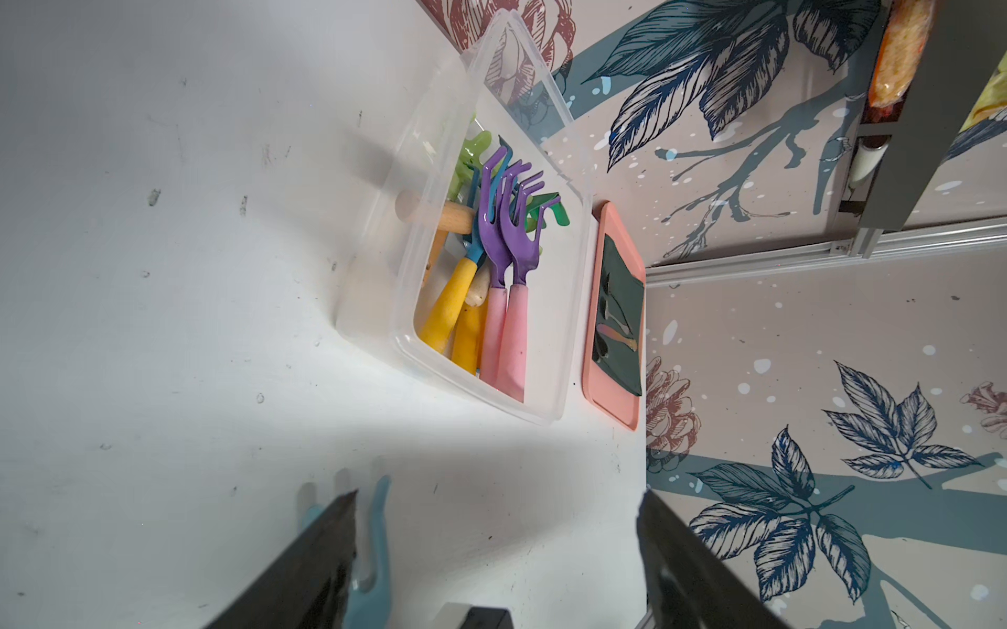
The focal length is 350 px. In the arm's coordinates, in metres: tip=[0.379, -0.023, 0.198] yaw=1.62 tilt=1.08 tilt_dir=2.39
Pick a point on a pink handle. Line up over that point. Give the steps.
Pink handle: pixel (515, 324)
Spot straight below the gripper: (241, 439)
Error right in the image ~ 0.177 m
Error up in the image ~ 0.076 m
Image right, in the arm's axes = (cos(yaw), sin(yaw)) = (cos(1.62), sin(1.62)) = (-0.049, 0.999)
Image up, in the arm's axes = (-sin(yaw), cos(yaw)) = (-0.999, -0.049)
Move = error right * image right + error up * image up = 0.177 * (-0.049, 0.999) + 0.076 * (-0.999, -0.049) = (-0.085, 0.173) m
Goal = tip + move = (0.379, -0.023) + (-0.085, 0.173) = (0.294, 0.150) m
Length of the move = sqrt((-0.085)**2 + 0.173**2) = 0.193 m
Already lined up (within 0.02 m)? 0.193 >= 0.02, so no
